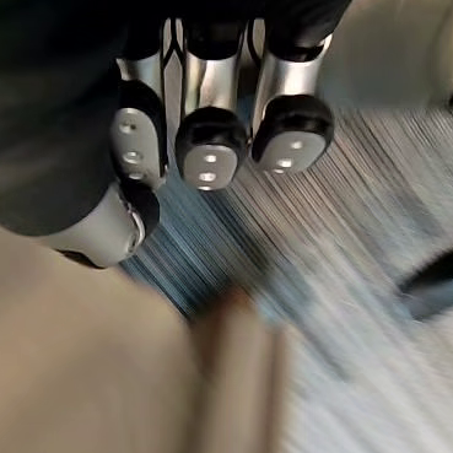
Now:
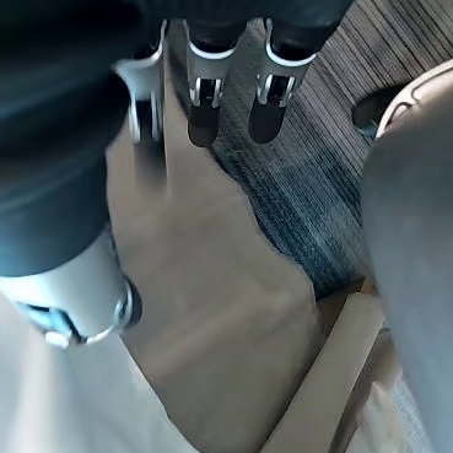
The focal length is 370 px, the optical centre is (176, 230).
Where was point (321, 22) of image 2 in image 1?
on the gripper
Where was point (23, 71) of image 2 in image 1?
on the gripper
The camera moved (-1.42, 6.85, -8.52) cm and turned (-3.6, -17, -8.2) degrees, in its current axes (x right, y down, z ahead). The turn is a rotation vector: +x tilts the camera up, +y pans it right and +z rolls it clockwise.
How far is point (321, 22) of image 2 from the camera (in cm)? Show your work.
Same point in image 1: it moves with the camera, so can't triangulate
Depth by eye ≈ 7.9 cm
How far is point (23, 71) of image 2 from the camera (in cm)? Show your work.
Same point in image 1: it moves with the camera, so can't triangulate
Depth by eye ≈ 5.0 cm
